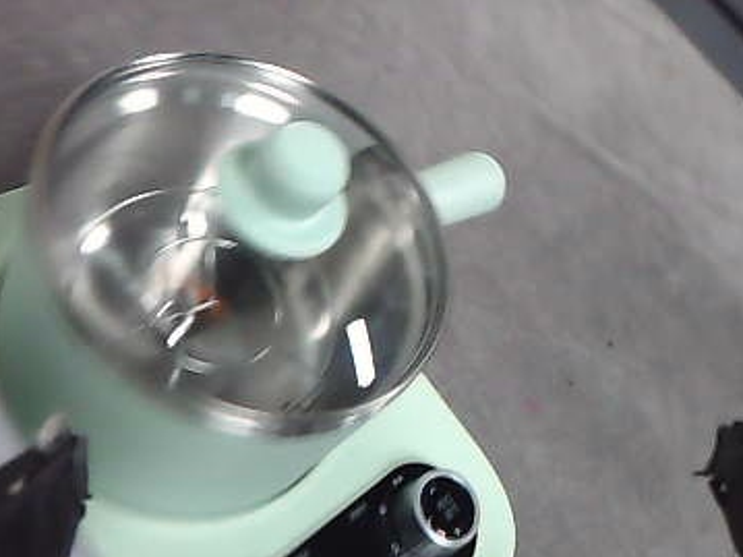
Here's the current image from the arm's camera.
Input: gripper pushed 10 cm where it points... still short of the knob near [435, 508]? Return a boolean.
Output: true
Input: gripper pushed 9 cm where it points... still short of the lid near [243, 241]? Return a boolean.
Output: true
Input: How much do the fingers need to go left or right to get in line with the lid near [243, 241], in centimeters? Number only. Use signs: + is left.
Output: 5.6
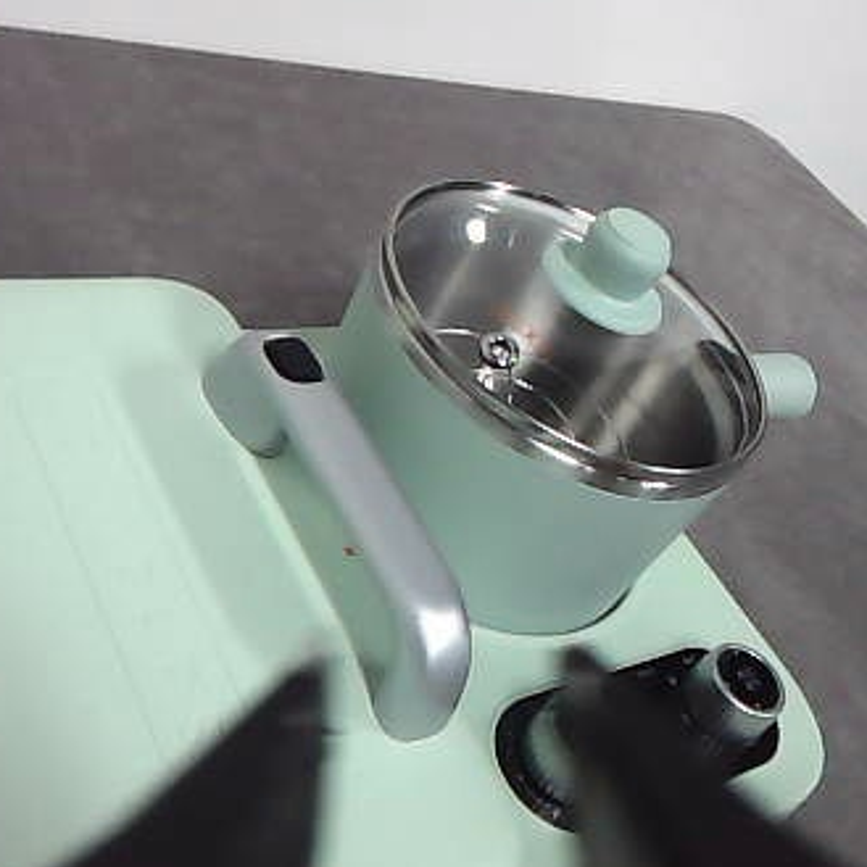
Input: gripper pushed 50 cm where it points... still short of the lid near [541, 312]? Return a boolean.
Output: false
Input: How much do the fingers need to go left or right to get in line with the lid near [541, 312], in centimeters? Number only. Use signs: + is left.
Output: -3.3
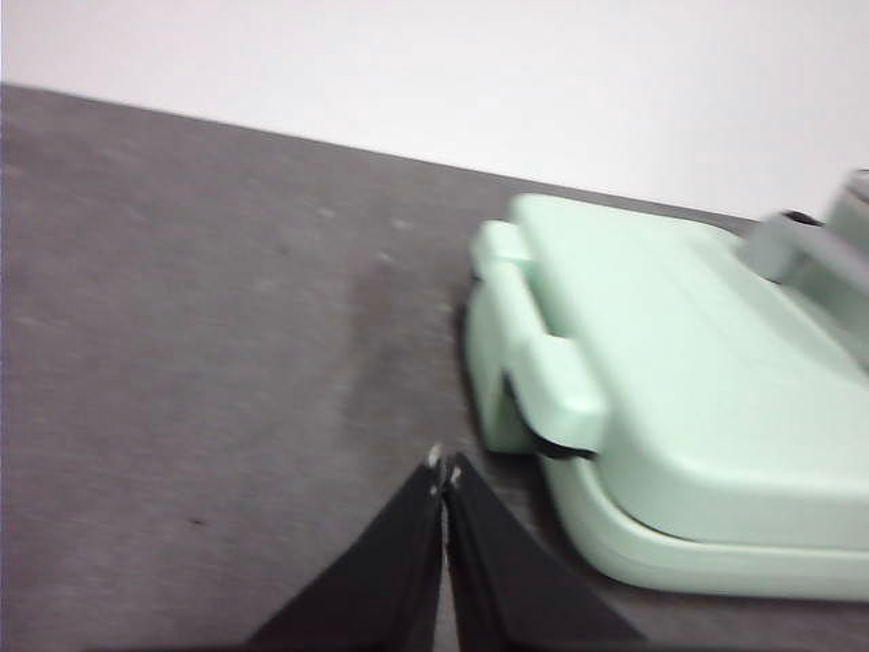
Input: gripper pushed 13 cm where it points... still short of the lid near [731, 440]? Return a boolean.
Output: false
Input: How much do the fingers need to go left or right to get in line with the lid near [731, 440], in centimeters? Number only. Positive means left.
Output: -9.9
